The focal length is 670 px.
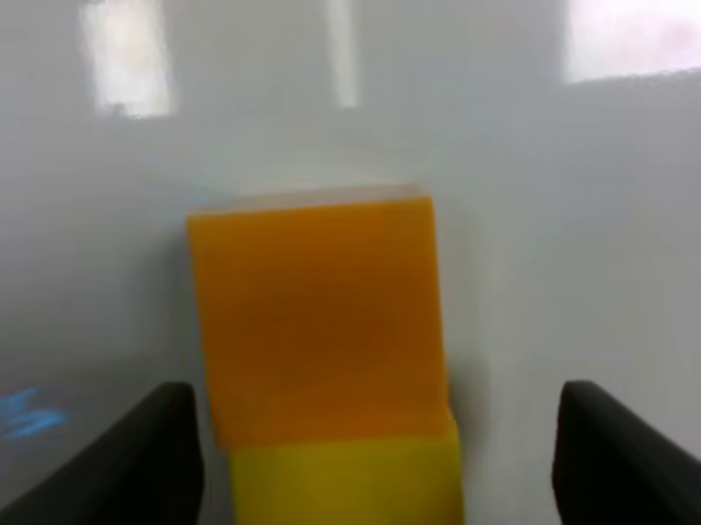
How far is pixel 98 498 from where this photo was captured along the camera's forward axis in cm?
8.3

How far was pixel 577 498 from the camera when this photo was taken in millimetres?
109

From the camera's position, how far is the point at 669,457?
89 mm

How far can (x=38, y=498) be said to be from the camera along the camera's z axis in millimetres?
83

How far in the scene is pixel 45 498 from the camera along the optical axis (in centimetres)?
8.3

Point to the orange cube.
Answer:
(318,317)

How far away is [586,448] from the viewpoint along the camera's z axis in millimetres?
105
